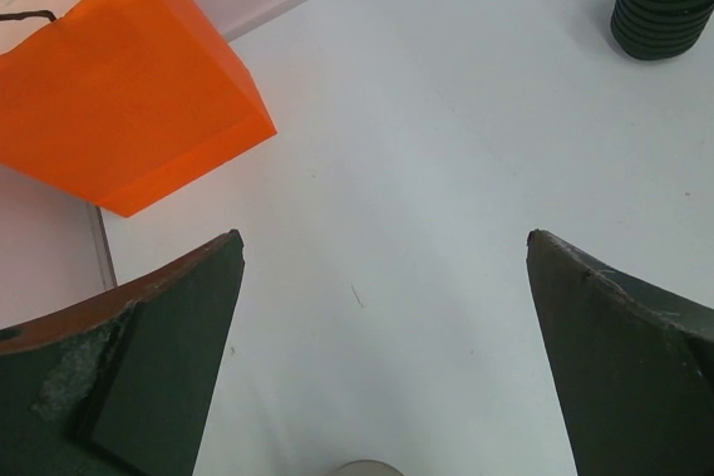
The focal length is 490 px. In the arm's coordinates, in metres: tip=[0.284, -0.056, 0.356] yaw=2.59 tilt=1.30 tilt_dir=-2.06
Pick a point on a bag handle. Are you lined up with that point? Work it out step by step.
Bag handle: pixel (48, 14)
Where the gripper would land if lowered vertically: (462, 347)
Gap right in the picture ≈ -0.248 m
Gap up in the picture ≈ 0.196 m
Picture right, in the arm's axes = (cos(yaw), sin(yaw)) = (cos(2.59), sin(2.59)) = (-0.852, 0.524)
Picture up, in the arm's axes = (-sin(yaw), cos(yaw)) = (-0.524, -0.852)
Move = gap right · picture right + gap up · picture up = -0.248 · (-0.852, 0.524) + 0.196 · (-0.524, -0.852) = (0.109, -0.297) m
Goal = tip + move = (0.284, -0.056) + (0.109, -0.297) = (0.393, -0.353) m
Distance to move = √(0.109² + (-0.297)²) = 0.316 m
Lined up (within 0.02 m)? 0.316 ≥ 0.02, so no
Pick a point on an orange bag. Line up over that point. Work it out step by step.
Orange bag: pixel (126, 98)
Where the gripper would land if lowered vertically: (462, 347)
Gap right in the picture ≈ -0.267 m
Gap up in the picture ≈ 0.196 m
Picture right, in the arm's axes = (cos(yaw), sin(yaw)) = (cos(2.59), sin(2.59)) = (-0.852, 0.524)
Picture up, in the arm's axes = (-sin(yaw), cos(yaw)) = (-0.524, -0.852)
Move = gap right · picture right + gap up · picture up = -0.267 · (-0.852, 0.524) + 0.196 · (-0.524, -0.852) = (0.125, -0.307) m
Goal = tip + move = (0.284, -0.056) + (0.125, -0.307) = (0.409, -0.363) m
Distance to move = √(0.125² + (-0.307)²) = 0.331 m
Lined up before moving (within 0.02 m)? 0.331 ≥ 0.02, so no
